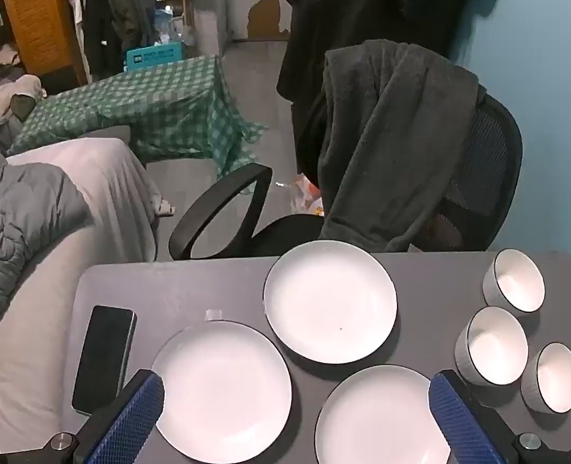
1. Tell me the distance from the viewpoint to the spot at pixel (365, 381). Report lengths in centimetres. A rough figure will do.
33 cm
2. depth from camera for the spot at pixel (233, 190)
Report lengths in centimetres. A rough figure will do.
61 cm
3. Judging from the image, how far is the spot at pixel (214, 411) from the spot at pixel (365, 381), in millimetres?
177 mm
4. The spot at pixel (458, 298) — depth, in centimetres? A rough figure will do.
42 cm
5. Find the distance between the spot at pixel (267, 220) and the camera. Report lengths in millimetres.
1308 mm
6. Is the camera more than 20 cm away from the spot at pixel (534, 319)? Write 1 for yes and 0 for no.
1
